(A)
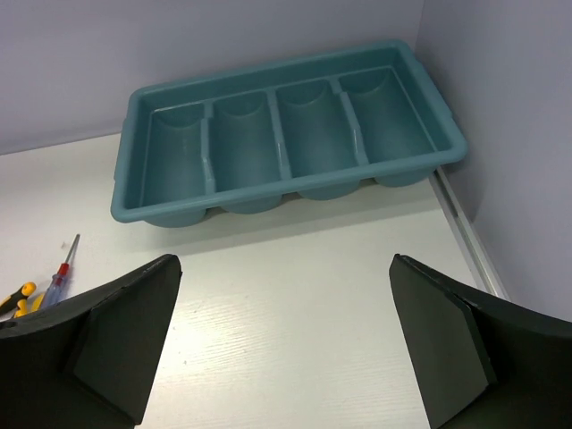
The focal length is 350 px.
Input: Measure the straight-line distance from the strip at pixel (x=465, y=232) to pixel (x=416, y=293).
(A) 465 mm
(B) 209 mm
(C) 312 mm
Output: (A)
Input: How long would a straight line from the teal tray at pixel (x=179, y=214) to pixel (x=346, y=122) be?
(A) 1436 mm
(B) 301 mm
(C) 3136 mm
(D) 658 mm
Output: (B)
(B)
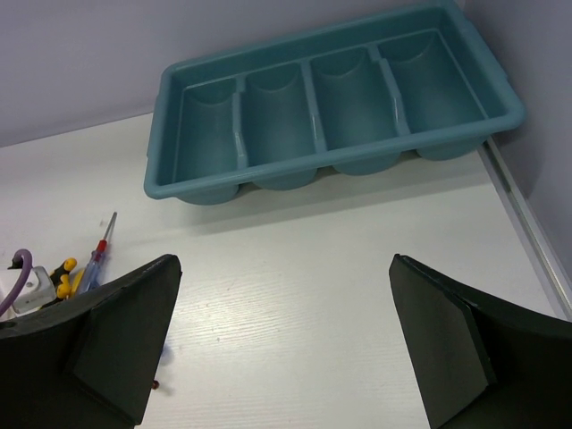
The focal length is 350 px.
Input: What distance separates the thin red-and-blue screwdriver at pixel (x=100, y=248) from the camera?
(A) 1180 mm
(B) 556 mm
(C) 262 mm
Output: (B)
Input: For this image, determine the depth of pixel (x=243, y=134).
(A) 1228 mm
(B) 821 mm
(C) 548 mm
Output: (C)
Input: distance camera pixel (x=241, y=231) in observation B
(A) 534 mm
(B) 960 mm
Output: (A)
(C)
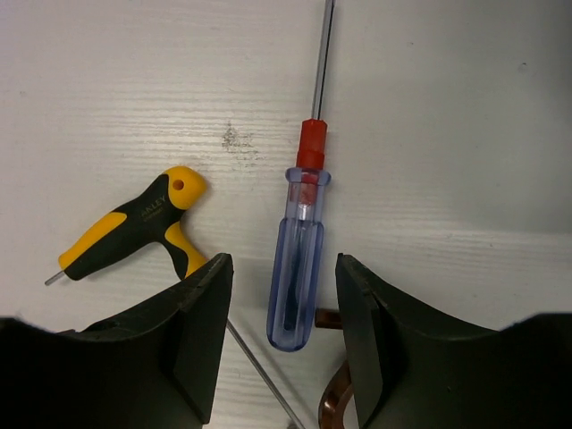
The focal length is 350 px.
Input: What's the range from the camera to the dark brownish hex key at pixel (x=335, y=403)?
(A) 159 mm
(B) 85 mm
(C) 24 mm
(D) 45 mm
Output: (A)
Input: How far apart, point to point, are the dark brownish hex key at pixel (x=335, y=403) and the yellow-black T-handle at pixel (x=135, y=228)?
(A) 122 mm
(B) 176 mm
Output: (A)
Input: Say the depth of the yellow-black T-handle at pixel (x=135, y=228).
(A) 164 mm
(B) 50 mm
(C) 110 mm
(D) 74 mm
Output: (A)
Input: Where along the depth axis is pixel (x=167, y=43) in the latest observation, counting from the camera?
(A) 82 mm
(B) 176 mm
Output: (B)
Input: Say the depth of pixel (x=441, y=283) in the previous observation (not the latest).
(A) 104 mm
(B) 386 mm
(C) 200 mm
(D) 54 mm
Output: (A)
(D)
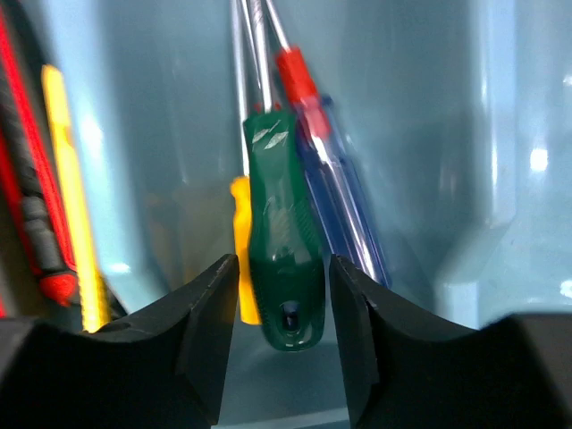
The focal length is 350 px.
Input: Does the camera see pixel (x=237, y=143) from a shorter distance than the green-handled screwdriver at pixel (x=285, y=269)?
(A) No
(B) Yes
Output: (A)
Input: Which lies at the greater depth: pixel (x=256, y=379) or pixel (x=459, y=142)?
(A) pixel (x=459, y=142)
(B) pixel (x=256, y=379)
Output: (B)
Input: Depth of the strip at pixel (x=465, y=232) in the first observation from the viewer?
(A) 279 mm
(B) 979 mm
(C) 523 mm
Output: (C)
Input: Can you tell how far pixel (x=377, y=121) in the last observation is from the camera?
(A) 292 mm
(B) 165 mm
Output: (B)
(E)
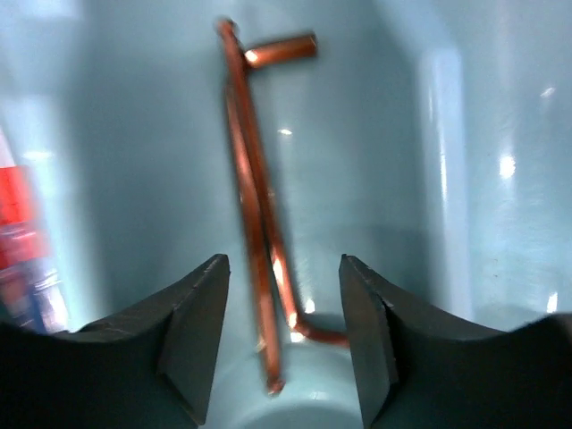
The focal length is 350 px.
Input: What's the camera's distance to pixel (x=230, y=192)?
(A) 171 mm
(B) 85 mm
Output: (A)
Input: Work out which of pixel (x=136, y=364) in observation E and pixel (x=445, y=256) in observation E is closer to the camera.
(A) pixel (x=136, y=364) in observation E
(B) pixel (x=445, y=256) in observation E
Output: (A)
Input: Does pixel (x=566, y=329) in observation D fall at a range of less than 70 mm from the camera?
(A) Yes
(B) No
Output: (A)
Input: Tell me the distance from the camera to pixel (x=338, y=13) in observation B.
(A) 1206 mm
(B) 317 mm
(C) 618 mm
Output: (C)
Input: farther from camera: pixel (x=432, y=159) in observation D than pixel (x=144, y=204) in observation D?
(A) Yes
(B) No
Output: (A)
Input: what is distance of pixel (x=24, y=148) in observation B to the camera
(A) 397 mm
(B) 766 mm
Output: (B)
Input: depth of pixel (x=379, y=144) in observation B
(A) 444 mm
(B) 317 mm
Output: (A)
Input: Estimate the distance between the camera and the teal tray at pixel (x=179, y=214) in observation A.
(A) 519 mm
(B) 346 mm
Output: (A)
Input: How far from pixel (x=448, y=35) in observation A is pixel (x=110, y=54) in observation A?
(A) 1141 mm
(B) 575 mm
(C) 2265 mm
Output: (B)
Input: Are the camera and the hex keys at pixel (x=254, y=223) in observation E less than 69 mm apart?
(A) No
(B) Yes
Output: (A)
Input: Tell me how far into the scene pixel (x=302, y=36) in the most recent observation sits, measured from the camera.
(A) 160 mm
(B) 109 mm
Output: (A)
